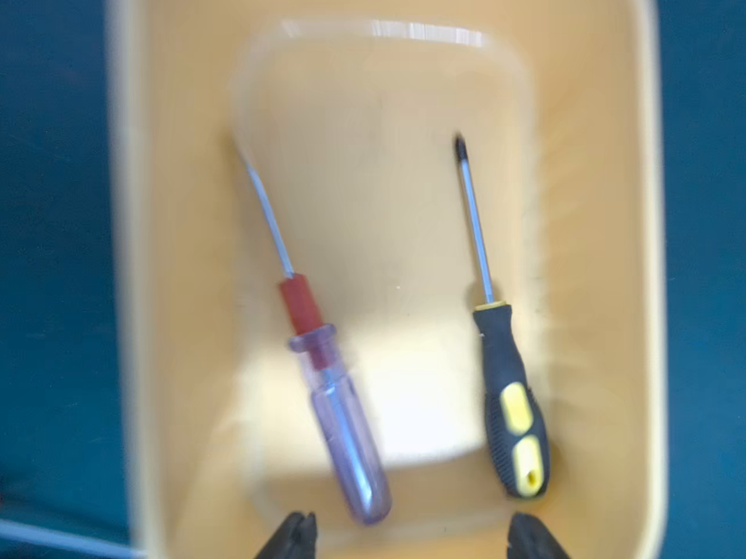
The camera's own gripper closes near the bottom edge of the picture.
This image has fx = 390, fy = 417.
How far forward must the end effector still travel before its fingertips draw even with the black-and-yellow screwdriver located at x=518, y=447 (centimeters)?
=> 7.1
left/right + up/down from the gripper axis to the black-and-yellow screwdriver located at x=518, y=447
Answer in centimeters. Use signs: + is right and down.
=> [4.7, 4.0]
